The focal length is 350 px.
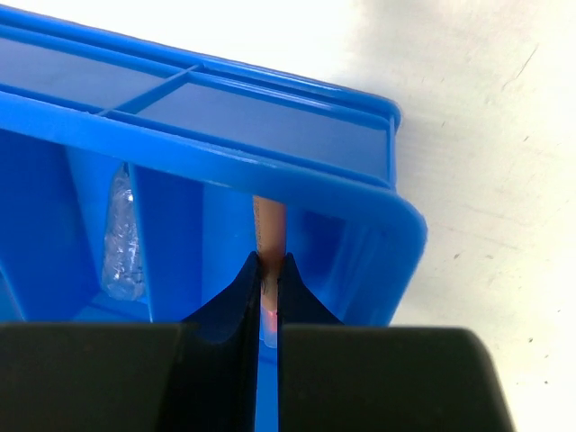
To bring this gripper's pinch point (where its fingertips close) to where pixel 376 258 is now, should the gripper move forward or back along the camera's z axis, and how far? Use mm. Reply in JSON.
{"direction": "back", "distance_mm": 59}

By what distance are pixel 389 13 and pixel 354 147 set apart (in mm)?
61

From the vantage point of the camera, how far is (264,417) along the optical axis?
221 mm

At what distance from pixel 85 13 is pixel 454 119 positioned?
0.548 ft

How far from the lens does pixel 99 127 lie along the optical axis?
0.080 meters

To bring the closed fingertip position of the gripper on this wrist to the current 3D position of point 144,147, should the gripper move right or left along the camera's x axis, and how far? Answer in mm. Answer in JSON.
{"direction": "left", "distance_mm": 27}

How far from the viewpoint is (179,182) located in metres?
0.156

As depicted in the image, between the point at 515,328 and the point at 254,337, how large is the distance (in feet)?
0.590

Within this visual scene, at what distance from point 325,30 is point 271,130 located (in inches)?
2.40

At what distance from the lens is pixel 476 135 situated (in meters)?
0.145

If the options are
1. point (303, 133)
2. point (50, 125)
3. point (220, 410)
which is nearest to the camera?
point (220, 410)

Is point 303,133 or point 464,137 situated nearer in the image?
point 303,133

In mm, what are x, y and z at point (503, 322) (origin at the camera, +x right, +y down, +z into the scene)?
(123, 58, 200)

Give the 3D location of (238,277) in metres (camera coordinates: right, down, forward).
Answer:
(-0.016, 0.018, 0.116)

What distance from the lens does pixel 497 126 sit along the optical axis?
141mm

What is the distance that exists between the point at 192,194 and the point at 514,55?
0.479 feet

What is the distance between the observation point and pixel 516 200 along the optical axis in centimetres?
15.7

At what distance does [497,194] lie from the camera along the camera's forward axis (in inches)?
6.20

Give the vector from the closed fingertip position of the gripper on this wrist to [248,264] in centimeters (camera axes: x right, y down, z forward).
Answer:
(-0.8, -0.1, -1.8)

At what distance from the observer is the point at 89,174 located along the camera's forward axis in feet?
0.667

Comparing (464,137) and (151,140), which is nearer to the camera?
(151,140)

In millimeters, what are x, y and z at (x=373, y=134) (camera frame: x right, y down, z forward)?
(28, -29, 118)

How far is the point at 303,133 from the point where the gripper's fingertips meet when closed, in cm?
6.2

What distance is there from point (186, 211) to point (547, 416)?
275 mm

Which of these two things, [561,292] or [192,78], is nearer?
[192,78]

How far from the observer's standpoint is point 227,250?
0.214 m

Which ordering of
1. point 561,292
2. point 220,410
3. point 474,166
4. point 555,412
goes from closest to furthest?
point 220,410
point 474,166
point 561,292
point 555,412
